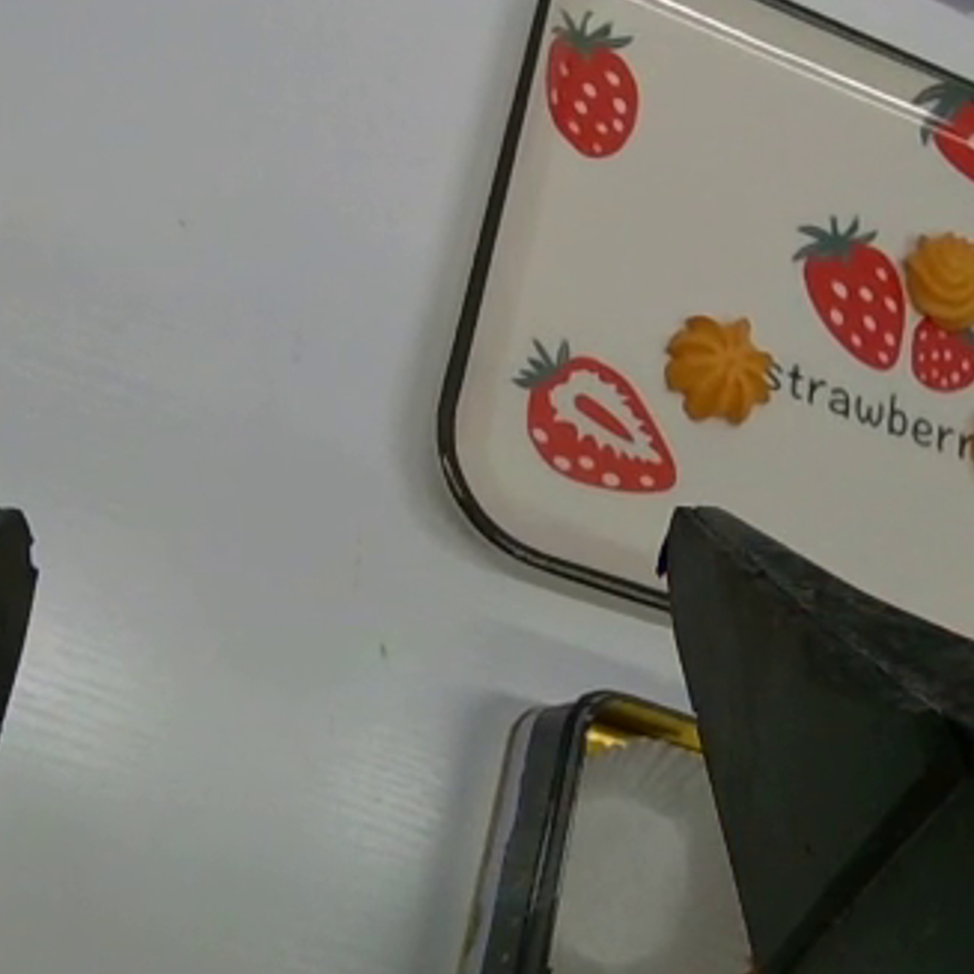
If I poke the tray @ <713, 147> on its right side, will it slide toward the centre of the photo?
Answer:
yes
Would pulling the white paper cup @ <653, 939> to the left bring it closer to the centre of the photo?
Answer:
yes
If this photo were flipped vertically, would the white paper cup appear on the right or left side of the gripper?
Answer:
right
